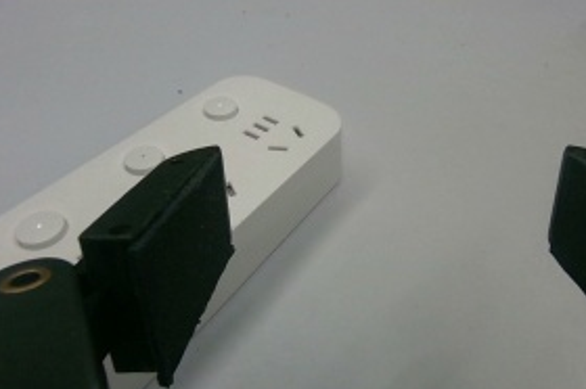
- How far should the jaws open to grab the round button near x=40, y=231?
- 1.5 centimetres
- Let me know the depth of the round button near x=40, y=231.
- The depth is 14.5 centimetres.
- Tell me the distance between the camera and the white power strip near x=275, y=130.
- Roughly 19.2 centimetres from the viewpoint.
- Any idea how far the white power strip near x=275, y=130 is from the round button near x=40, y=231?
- Roughly 9.0 centimetres in a straight line.
